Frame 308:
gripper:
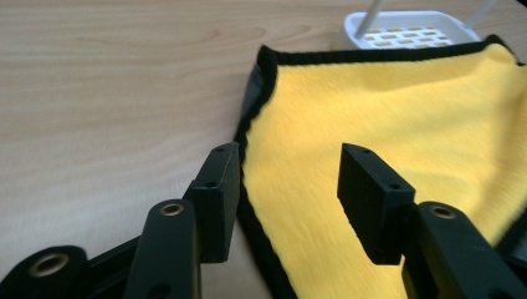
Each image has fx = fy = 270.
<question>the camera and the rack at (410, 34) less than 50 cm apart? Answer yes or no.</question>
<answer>Yes</answer>
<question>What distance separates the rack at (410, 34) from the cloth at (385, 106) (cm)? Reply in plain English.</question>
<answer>roughly 11.2 cm</answer>
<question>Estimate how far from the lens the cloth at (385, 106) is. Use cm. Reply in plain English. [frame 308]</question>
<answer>Depth: 21.9 cm.</answer>
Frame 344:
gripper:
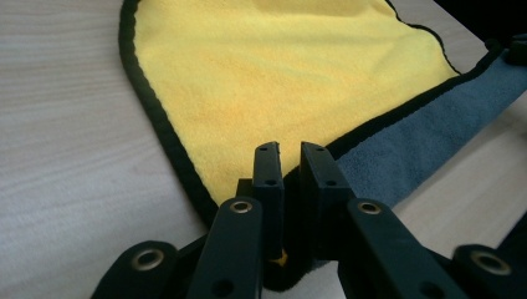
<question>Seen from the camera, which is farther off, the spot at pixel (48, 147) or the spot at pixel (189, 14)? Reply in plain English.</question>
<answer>I think the spot at pixel (189, 14).</answer>
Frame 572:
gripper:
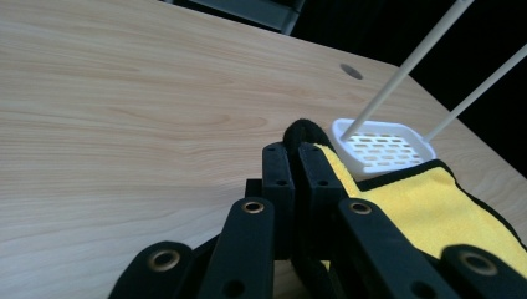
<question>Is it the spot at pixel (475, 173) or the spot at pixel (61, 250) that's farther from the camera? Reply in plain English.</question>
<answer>That would be the spot at pixel (475, 173).</answer>
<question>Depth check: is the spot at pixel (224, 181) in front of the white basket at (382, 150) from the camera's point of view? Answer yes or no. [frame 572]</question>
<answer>Yes</answer>
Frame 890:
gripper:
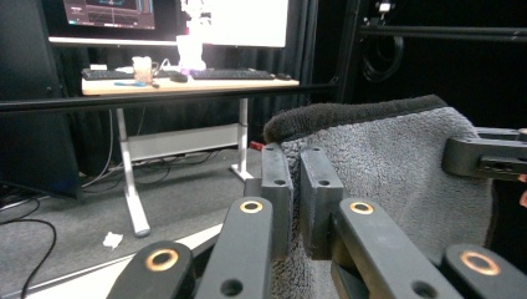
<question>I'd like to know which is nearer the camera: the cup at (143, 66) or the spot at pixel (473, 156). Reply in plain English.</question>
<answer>The closer one is the spot at pixel (473, 156).</answer>
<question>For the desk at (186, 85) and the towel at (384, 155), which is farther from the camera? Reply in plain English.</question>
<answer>the desk</answer>
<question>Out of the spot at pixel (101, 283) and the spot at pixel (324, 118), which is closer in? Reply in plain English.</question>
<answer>That would be the spot at pixel (324, 118).</answer>
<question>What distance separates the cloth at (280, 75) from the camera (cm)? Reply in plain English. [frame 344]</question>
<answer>It's roughly 21.8 cm from the lens.</answer>
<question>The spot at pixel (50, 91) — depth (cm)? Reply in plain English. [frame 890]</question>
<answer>Close to 116.4 cm.</answer>
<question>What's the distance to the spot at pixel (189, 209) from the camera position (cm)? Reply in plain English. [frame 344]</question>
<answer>13.8 cm or so.</answer>
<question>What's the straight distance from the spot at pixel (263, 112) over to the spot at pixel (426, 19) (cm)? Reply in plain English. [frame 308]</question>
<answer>I'd say 22.9 cm.</answer>
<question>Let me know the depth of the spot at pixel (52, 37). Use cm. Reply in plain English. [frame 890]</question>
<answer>Its depth is about 116.5 cm.</answer>
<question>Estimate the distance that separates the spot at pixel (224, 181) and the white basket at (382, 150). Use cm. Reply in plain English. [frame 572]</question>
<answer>approx 20.3 cm</answer>
